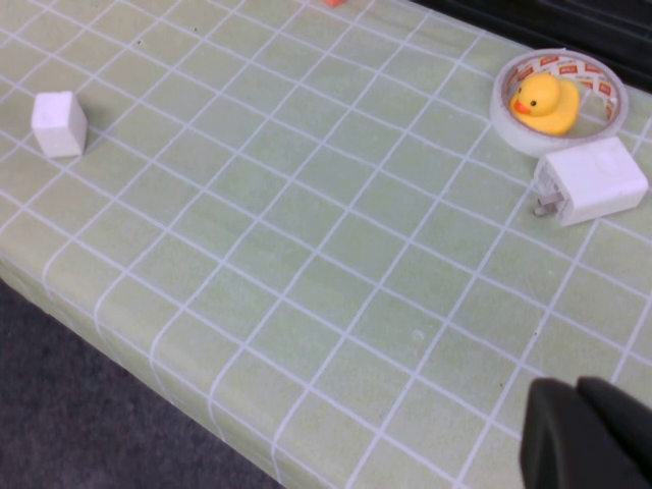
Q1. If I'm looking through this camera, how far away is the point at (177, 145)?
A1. ~455 mm

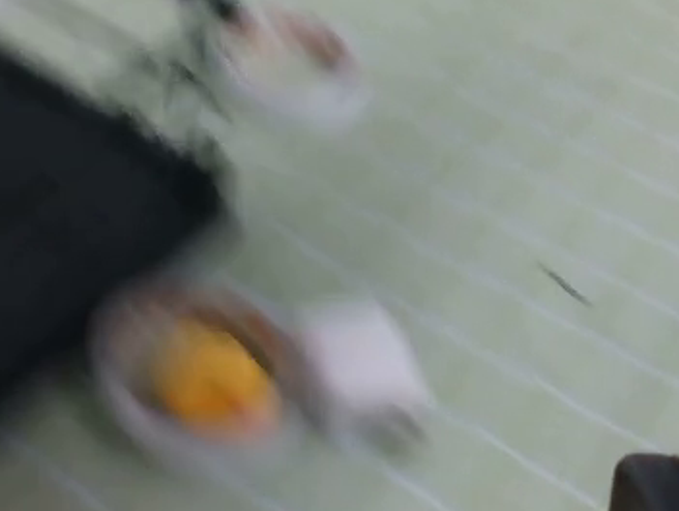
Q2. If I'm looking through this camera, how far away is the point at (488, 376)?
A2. ~630 mm

